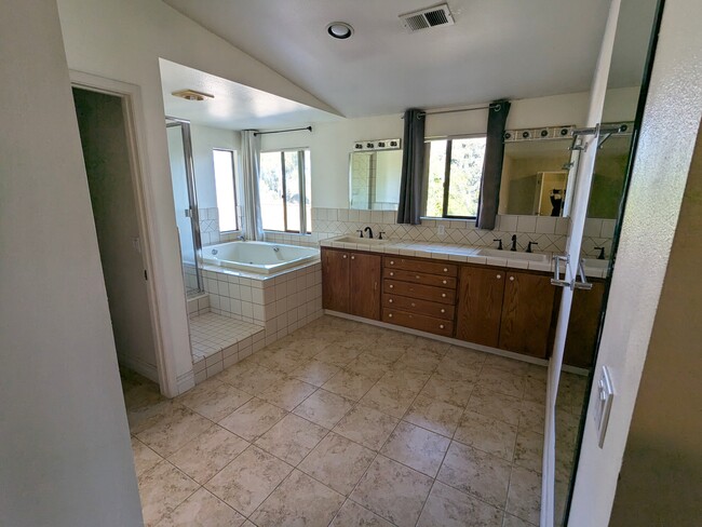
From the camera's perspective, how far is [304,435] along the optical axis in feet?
6.49

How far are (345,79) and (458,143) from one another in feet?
4.24

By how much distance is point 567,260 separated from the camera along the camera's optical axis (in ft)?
6.82

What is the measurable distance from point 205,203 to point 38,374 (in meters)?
3.95

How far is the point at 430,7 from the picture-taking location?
6.17 ft

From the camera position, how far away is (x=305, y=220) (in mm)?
4516

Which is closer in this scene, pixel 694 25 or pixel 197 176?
pixel 694 25

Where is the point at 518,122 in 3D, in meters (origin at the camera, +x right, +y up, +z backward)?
(1.55, 1.30, -3.01)

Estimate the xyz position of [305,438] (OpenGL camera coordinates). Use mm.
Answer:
(-275, -1051, -1952)

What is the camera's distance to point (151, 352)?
2.50 metres

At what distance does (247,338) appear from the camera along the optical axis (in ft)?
9.53

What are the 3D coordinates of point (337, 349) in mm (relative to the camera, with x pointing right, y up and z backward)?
(-126, -799, -3033)

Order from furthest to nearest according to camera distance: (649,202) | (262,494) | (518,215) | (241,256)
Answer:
1. (241,256)
2. (518,215)
3. (262,494)
4. (649,202)

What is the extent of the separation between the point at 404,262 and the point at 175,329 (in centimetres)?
203

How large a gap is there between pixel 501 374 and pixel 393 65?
8.57 feet

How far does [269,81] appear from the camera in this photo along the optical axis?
8.86ft

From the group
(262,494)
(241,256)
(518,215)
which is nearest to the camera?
(262,494)

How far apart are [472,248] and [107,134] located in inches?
124

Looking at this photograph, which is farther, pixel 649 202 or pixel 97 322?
pixel 97 322

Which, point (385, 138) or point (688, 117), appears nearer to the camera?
point (688, 117)

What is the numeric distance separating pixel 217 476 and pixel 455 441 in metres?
1.33

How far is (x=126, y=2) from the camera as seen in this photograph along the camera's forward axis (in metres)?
1.77

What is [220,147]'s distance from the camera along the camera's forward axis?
4.40m
